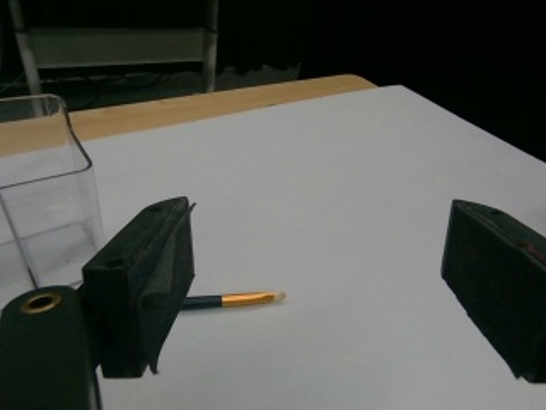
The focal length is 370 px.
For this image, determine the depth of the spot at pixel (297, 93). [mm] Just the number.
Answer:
591
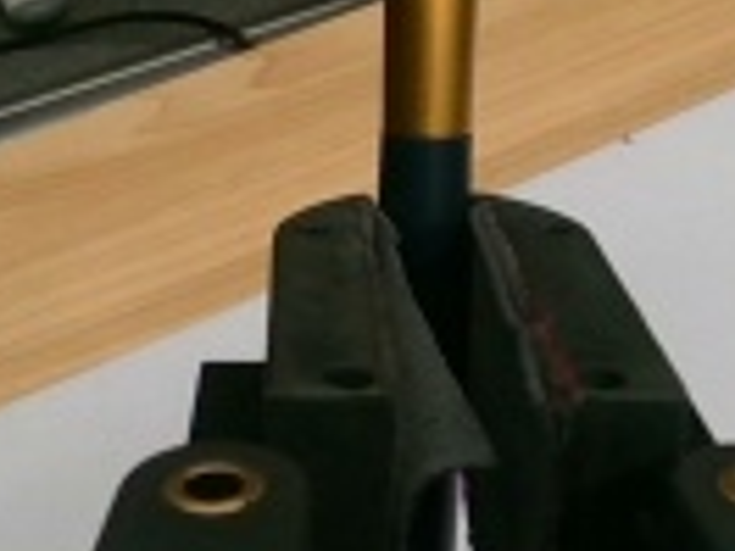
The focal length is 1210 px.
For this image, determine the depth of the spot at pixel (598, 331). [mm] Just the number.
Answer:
87
